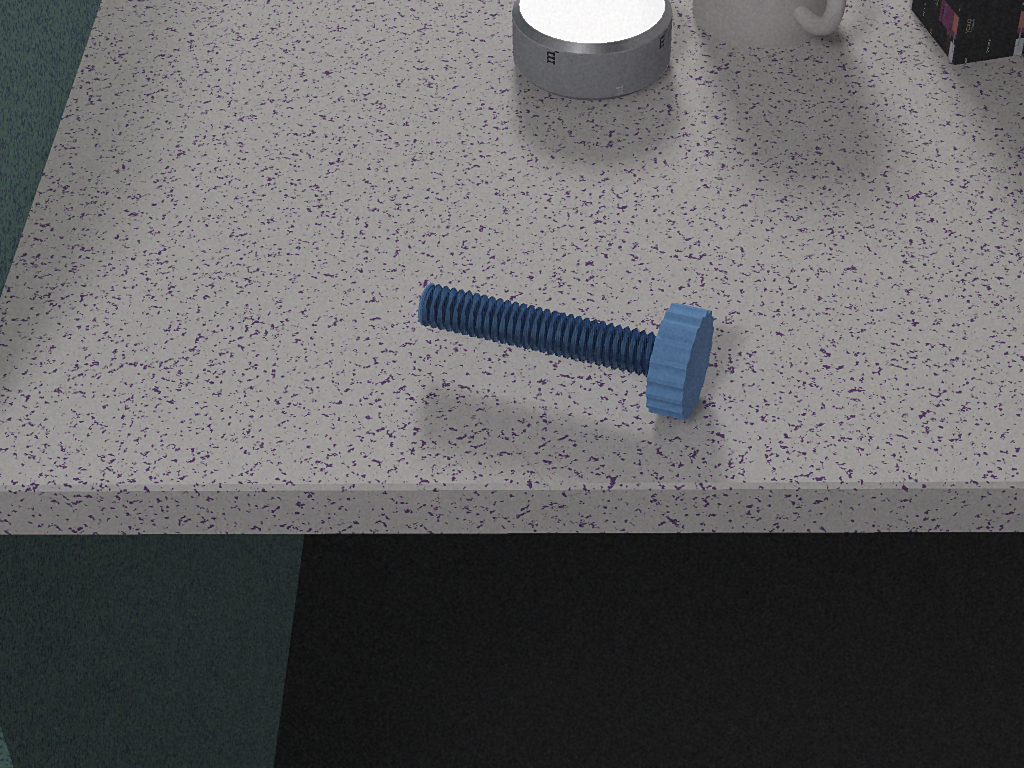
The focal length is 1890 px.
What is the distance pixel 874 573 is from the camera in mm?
1883

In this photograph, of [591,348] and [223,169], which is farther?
[223,169]

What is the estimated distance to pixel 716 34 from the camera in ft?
3.411

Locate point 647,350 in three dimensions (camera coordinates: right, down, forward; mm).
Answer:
(57, -14, 801)

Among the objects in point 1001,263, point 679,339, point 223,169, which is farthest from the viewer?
point 223,169

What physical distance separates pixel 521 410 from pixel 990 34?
14.58 inches

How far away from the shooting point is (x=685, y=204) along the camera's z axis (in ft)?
3.043

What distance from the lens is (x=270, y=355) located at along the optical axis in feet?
2.786

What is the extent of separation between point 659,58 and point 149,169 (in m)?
0.271

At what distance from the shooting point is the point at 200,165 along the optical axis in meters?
0.960

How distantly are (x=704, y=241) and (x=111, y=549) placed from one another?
0.414m

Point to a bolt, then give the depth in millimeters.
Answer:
[588,341], 807 millimeters

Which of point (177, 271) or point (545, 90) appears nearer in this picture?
point (177, 271)

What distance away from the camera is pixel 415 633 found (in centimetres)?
183.7

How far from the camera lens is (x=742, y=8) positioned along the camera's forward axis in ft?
3.344

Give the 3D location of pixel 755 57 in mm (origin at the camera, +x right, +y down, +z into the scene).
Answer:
(132, -177, 1025)

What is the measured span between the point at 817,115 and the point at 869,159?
0.045 meters

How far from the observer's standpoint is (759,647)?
181.5 centimetres
